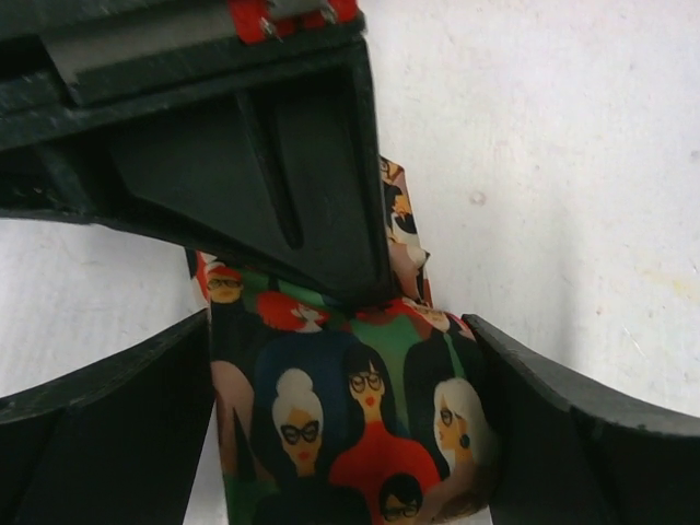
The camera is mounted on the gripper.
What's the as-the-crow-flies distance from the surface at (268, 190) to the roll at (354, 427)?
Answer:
0.051 m
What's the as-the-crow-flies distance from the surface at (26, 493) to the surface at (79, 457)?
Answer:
0.011 m
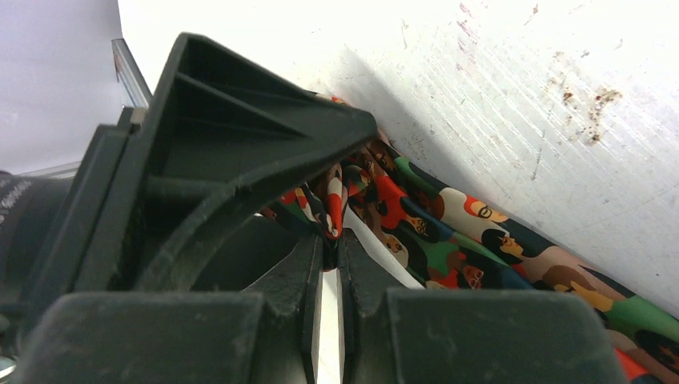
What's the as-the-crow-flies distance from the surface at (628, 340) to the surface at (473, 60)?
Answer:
0.093 m
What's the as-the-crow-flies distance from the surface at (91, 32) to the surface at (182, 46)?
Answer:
0.595 m
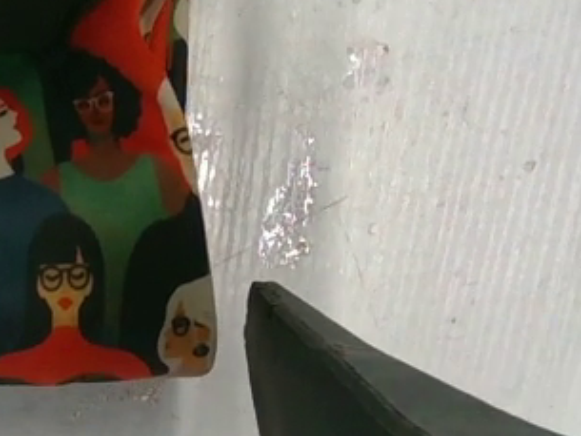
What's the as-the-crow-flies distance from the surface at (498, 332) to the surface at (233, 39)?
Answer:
0.090 m
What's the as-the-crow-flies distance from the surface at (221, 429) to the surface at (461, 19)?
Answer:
0.098 m
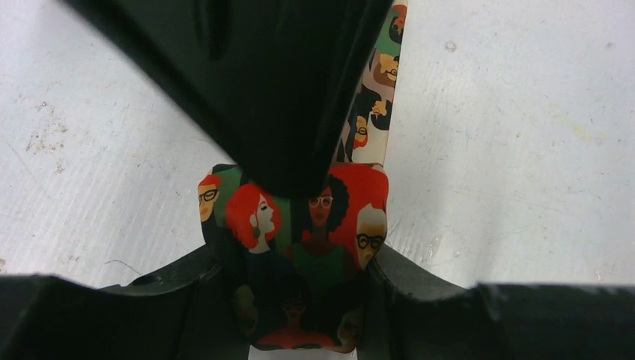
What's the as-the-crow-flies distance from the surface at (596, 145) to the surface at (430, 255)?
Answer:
0.105 m
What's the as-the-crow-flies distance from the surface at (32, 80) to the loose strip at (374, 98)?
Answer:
0.170 m
